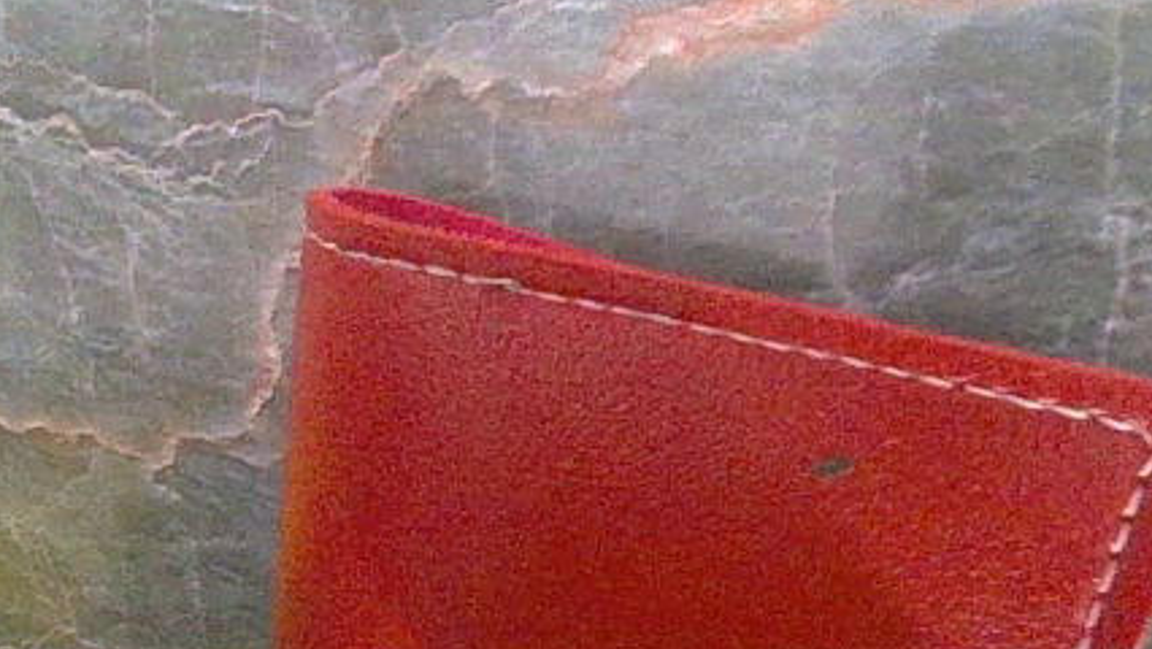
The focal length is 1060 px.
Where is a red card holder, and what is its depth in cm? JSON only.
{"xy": [839, 558], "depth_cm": 8.3}
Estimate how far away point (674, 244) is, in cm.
9.4
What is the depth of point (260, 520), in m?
0.12
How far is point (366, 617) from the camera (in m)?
0.10
